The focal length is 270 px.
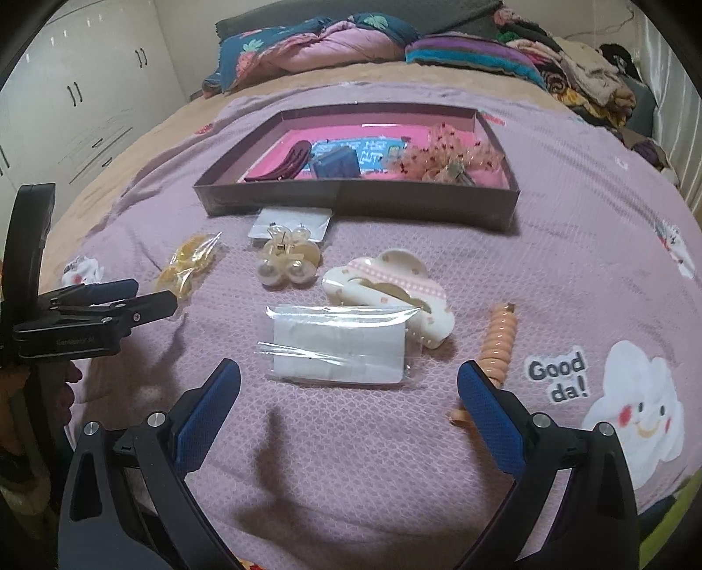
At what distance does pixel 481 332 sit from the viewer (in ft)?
0.470

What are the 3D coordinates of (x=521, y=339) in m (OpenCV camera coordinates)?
(0.103, 0.030, 0.135)

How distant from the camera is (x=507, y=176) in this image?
18.7 cm

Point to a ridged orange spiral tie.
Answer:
[498, 347]

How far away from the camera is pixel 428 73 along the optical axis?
66.3 centimetres

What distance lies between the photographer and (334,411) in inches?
5.11

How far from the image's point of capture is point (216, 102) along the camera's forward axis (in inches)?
35.35

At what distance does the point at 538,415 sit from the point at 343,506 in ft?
0.321

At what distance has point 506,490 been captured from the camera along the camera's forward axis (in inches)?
3.54

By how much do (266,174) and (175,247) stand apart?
12.5cm

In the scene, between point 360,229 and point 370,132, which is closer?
point 360,229

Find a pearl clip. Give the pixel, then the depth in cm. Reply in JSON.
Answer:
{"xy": [287, 259], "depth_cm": 17.6}

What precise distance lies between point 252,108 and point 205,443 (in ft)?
2.123

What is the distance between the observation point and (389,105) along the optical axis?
318 millimetres

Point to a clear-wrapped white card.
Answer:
[338, 351]

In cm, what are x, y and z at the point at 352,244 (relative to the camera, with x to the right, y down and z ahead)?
(0.3, -3.3, 19.6)

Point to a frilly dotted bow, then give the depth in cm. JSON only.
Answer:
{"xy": [443, 154], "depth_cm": 21.9}

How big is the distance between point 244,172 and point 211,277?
0.177 m

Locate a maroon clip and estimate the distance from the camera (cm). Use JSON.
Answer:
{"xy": [285, 165], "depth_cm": 27.7}

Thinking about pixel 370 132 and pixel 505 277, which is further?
pixel 370 132

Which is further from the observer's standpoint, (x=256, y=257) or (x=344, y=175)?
(x=344, y=175)

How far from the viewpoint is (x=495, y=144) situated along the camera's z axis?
0.727 feet

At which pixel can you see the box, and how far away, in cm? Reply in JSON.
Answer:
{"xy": [359, 202], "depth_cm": 20.5}
